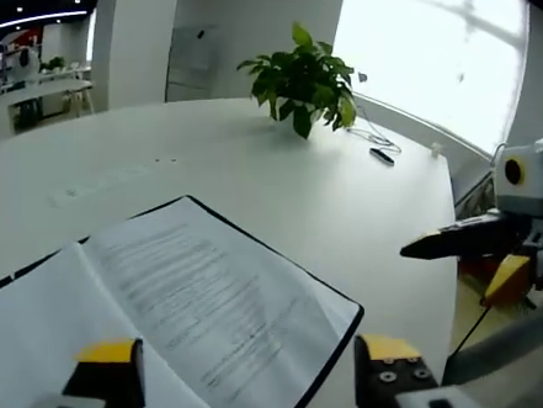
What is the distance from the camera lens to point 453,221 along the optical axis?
22.97 inches

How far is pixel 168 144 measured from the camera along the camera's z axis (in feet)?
1.955

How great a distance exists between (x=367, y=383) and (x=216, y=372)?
0.522 ft

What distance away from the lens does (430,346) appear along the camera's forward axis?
0.800 feet

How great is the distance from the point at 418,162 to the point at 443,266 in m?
0.815

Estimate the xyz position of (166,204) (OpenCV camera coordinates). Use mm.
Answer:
(-161, -1, 379)

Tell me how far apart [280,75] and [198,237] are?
616 mm

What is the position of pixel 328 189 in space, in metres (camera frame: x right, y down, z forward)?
(0.122, -0.032, 0.549)

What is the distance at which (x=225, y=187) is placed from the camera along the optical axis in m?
0.461

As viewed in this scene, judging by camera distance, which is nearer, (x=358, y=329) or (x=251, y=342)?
(x=251, y=342)

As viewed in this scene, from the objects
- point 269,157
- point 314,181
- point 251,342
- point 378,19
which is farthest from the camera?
point 378,19

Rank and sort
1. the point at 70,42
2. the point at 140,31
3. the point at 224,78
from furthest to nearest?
the point at 70,42
the point at 224,78
the point at 140,31

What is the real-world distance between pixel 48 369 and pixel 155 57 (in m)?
3.000

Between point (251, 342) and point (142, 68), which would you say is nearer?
point (251, 342)

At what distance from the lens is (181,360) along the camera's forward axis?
0.590 ft

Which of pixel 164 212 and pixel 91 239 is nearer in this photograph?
pixel 91 239

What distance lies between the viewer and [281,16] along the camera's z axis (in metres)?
2.190

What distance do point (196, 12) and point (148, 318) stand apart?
3659mm

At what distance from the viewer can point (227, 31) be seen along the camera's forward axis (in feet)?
8.310

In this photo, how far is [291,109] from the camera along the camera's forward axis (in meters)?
0.749

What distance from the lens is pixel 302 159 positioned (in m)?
0.677

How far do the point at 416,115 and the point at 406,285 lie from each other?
216.5cm

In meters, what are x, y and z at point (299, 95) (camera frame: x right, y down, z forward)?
(0.090, -0.329, 0.740)
